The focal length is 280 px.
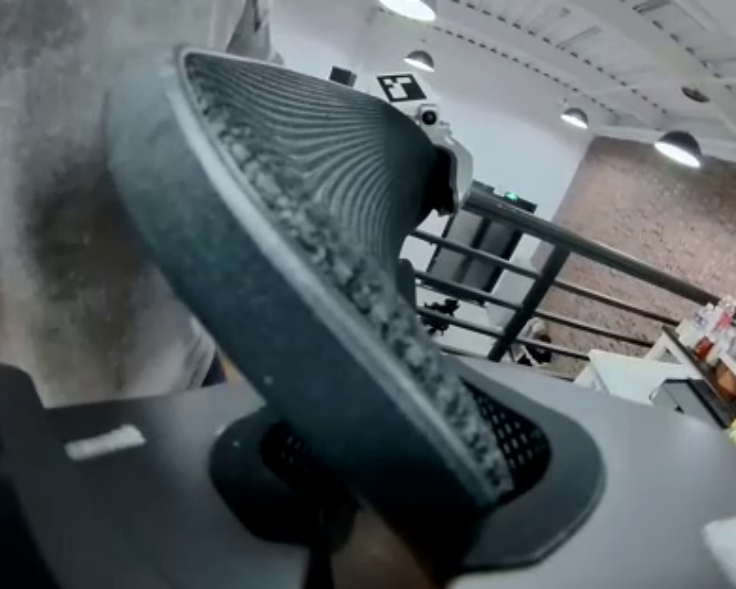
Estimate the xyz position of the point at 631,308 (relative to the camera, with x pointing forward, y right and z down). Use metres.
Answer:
(1.165, 1.371, 0.164)

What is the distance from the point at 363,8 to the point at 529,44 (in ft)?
10.47

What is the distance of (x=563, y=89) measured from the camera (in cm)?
394.2

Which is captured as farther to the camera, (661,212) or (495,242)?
(495,242)

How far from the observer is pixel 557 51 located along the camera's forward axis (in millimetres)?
2584

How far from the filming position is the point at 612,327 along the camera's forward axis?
3.62 meters

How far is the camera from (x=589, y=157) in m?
4.67

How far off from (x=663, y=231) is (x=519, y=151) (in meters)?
3.40

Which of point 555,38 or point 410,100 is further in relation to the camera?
point 555,38

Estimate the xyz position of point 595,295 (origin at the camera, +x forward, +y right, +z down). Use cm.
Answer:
(118.5, 112.8, 6.6)

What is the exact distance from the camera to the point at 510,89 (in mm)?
4277

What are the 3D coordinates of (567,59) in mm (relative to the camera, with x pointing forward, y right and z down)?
(2610, 2926, -3363)

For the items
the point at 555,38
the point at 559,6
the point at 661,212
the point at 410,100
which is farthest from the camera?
the point at 661,212

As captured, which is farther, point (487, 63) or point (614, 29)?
point (487, 63)

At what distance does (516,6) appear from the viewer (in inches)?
80.00

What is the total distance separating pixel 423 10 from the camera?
1487mm

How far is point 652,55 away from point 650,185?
2638 millimetres

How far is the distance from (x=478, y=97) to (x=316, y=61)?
3353 mm

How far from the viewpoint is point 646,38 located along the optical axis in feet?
3.71

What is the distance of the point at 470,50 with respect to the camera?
399.7 centimetres

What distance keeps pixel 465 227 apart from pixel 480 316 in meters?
2.34

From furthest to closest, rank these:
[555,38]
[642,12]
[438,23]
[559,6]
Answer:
[438,23] > [555,38] > [559,6] > [642,12]

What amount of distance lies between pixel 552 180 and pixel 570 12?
4191 millimetres
